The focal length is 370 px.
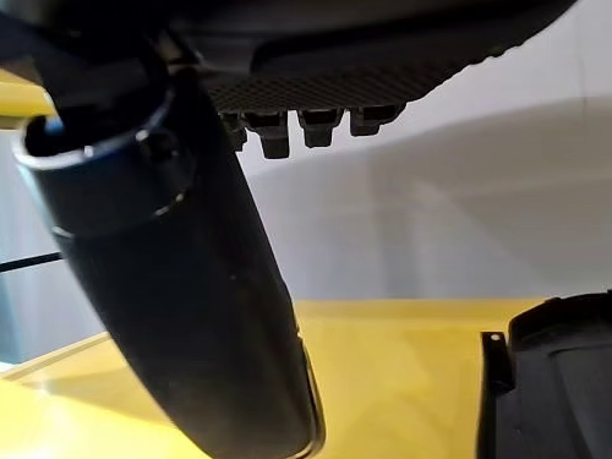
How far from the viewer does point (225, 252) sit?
0.067 metres

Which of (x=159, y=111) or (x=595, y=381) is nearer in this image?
(x=159, y=111)

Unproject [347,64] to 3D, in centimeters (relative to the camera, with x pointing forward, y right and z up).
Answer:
(6.6, 0.7, 2.9)

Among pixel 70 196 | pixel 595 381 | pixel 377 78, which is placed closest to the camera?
pixel 70 196

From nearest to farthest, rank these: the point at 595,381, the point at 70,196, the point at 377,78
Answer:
1. the point at 70,196
2. the point at 377,78
3. the point at 595,381

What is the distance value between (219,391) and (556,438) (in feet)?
0.837

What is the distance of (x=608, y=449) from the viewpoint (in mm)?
221

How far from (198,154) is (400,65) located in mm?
41

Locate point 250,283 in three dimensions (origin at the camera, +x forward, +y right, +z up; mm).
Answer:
(71, -11, -10)

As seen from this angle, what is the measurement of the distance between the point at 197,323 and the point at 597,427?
28.5 centimetres

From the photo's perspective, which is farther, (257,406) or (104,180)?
(257,406)

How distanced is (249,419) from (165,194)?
0.169ft

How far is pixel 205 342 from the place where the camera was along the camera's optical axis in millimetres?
69

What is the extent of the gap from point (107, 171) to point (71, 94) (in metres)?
0.014

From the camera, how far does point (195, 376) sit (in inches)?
2.81

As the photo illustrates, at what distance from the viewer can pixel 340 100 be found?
88mm

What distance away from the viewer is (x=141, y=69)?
0.057 metres

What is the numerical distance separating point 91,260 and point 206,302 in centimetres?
2.1

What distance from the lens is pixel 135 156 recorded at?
0.056 metres

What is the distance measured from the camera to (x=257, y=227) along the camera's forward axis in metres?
0.074

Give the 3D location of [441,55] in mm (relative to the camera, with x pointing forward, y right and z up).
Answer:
(65, 23, 29)

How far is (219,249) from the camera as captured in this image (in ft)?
0.217

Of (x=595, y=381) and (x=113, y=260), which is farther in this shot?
(x=595, y=381)
